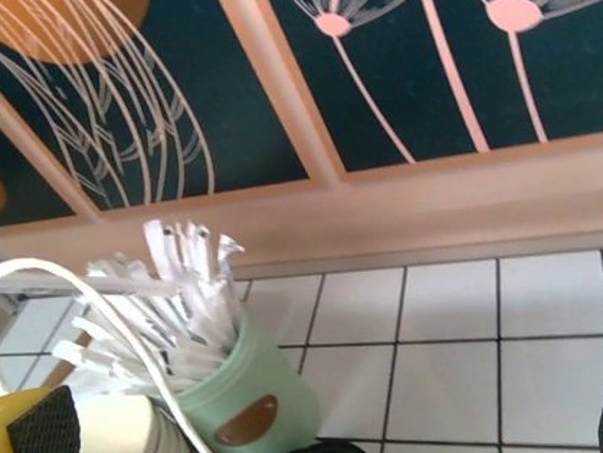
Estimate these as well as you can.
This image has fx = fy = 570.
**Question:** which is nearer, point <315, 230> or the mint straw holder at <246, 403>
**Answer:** The mint straw holder at <246, 403> is in front.

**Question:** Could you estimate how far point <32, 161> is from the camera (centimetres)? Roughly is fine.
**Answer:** It's about 72 centimetres away.

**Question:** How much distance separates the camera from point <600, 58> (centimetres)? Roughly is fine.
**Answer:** About 45 centimetres.

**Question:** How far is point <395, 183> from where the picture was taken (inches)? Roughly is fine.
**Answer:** I'd estimate 24 inches.

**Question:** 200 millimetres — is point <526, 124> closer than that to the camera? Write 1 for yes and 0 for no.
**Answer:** 0

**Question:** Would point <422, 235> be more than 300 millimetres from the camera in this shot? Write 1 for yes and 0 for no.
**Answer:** 1

